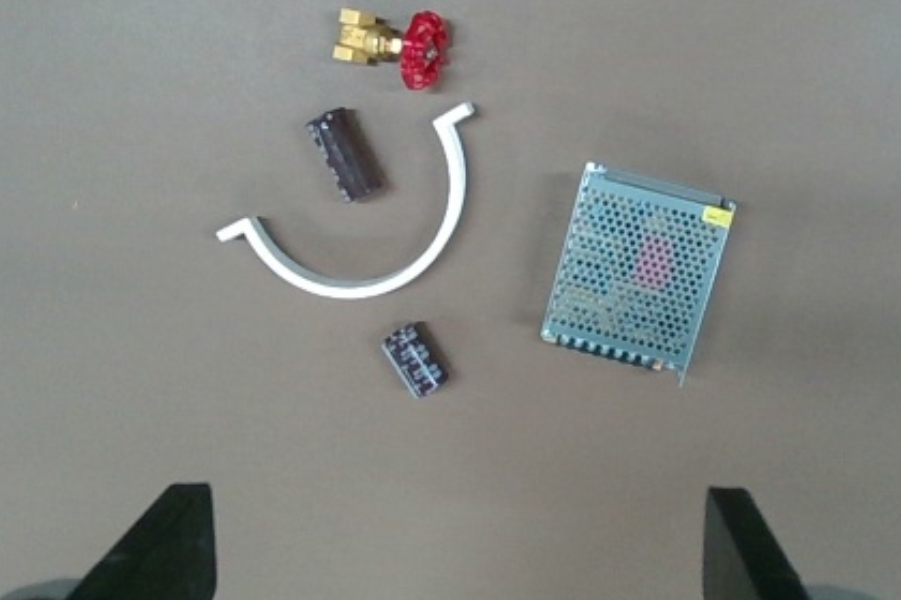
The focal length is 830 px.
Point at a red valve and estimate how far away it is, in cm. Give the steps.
Pixel: (425, 39)
Opposite edges: (417, 87), (431, 14)
Span in pixels = sqrt((431 - 417)^2 + (87 - 14)^2) = 74 px
Actual span: about 4.8 cm
Depth = focal length * actual span / span in pixels = 830 * 4.8 / 74 = 53.8 cm
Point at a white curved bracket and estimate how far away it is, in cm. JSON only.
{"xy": [249, 230], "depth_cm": 57.5}
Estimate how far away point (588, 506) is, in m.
0.62
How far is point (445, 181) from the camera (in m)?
0.58
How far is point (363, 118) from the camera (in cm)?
58.1
